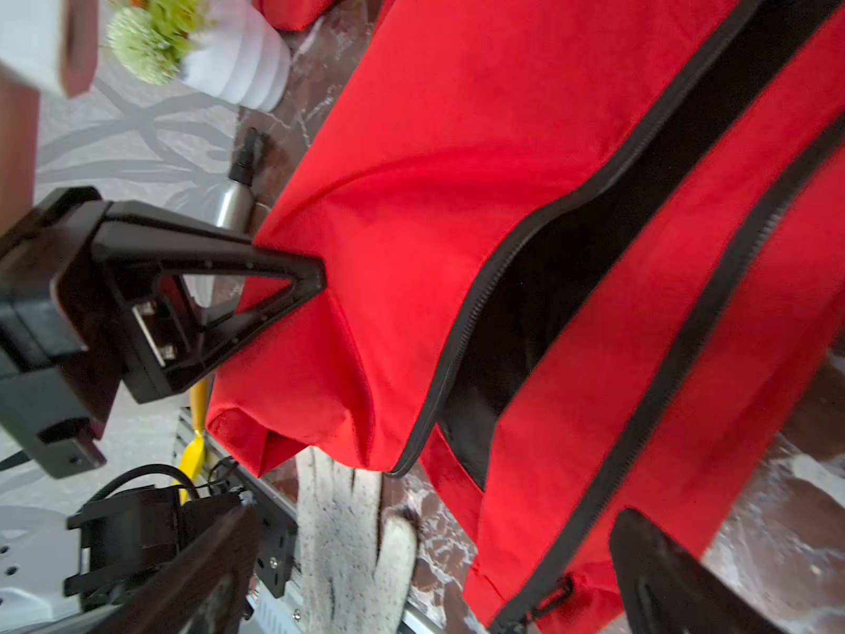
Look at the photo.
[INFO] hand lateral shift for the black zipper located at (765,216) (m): right: 0.089
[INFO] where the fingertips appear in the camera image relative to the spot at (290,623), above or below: above
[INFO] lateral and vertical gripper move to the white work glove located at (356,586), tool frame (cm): left: 5.6, down: 21.9
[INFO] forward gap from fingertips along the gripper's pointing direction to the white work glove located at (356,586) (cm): 10.4
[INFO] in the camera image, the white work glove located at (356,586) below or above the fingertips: below
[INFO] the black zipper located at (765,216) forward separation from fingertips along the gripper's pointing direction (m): 0.032
